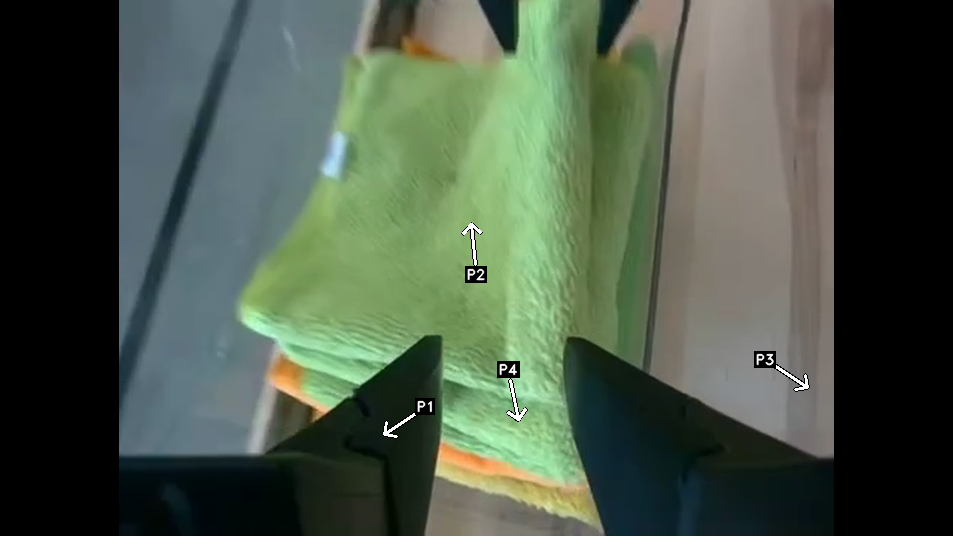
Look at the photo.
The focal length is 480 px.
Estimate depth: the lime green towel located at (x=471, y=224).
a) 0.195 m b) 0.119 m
a
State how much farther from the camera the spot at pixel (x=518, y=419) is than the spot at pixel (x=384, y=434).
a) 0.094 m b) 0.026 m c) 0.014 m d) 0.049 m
a
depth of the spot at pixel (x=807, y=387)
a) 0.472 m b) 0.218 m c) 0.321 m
b
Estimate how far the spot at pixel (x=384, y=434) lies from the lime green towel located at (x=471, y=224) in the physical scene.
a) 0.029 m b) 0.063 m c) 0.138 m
c
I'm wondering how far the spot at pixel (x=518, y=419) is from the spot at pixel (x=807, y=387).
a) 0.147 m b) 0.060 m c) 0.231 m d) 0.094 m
a
